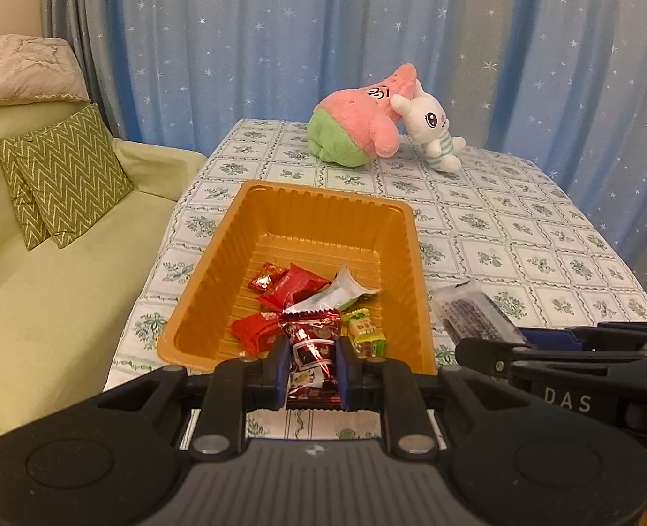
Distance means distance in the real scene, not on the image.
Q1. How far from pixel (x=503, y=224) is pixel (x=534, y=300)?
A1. 0.172 m

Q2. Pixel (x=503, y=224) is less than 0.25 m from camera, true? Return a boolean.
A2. False

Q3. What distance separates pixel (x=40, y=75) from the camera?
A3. 0.743 m

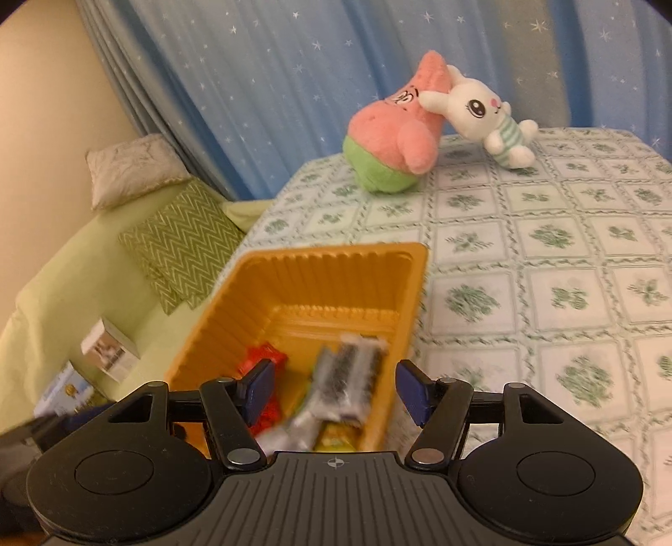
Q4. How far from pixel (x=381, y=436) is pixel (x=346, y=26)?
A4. 0.881 m

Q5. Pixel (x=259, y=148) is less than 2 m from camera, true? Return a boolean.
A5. True

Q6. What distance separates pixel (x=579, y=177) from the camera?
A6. 0.341 m

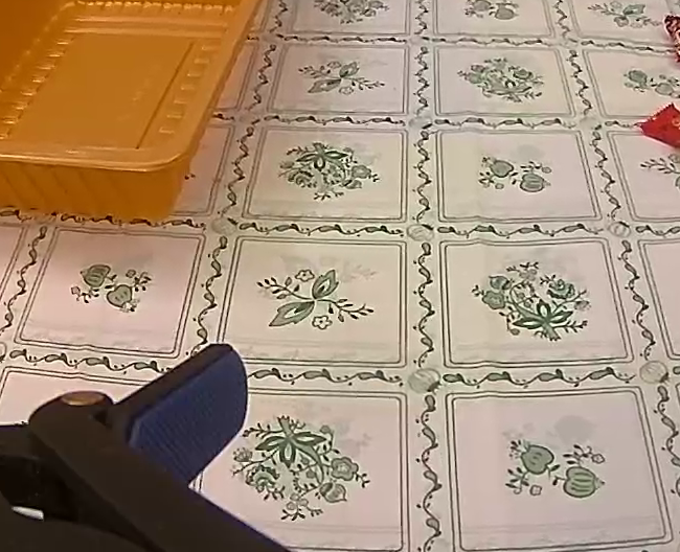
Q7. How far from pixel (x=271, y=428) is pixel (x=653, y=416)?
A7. 0.161 m

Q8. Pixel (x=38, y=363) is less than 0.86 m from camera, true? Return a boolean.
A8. True

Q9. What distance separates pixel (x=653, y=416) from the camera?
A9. 0.312 m

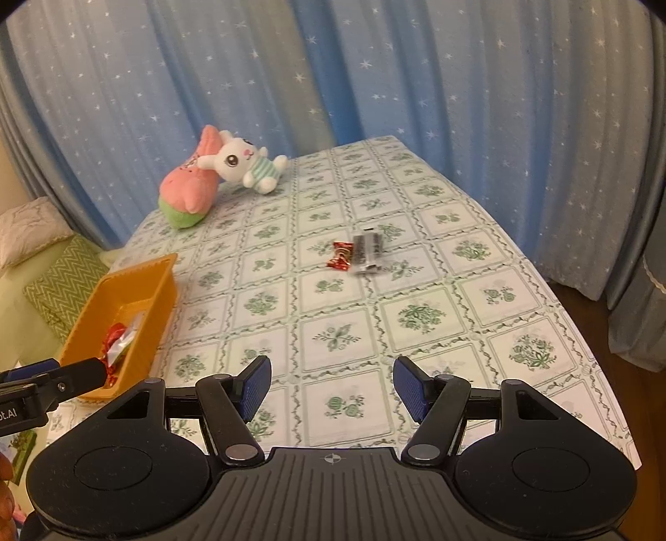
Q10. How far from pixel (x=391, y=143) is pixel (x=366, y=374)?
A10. 0.646 m

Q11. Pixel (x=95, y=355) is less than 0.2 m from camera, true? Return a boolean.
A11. False

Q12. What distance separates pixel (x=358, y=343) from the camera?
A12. 0.346 m

